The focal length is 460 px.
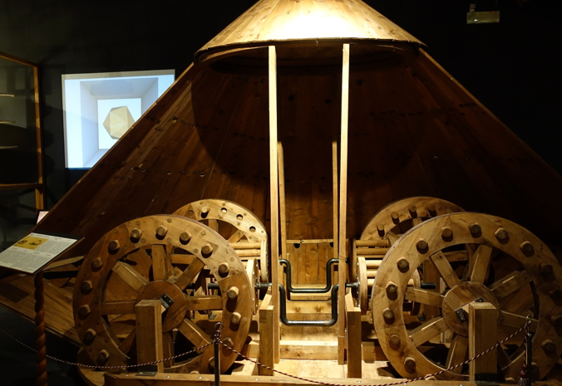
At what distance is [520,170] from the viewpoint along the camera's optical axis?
10.3ft

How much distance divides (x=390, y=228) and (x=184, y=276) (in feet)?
6.01

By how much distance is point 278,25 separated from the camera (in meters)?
2.78

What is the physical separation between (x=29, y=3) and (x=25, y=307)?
3390 millimetres

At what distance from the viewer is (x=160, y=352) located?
8.66 ft

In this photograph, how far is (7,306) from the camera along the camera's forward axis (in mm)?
3200

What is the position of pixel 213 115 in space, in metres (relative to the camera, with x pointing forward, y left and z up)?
(3.89, 0.58, 0.66)

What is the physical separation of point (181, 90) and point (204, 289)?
1.52 meters

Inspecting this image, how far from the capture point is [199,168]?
413 cm

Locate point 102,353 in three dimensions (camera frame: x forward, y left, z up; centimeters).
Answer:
(277, 107, -96)

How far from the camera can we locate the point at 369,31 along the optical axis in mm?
2701

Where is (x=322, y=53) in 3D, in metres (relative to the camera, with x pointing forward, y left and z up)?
(3.83, -0.35, 1.18)

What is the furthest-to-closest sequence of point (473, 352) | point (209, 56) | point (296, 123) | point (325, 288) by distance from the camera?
point (296, 123)
point (325, 288)
point (209, 56)
point (473, 352)

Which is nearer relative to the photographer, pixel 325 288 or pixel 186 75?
pixel 186 75

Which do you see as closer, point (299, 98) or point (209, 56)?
point (209, 56)

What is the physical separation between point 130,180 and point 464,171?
2.70m

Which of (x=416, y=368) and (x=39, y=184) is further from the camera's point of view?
(x=39, y=184)

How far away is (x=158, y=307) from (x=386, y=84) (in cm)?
248

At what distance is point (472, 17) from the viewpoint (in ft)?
13.9

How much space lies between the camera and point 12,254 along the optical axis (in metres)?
2.43

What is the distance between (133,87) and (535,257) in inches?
156

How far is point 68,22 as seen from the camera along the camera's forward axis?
191 inches

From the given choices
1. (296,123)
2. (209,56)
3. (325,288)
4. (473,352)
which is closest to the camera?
(473,352)
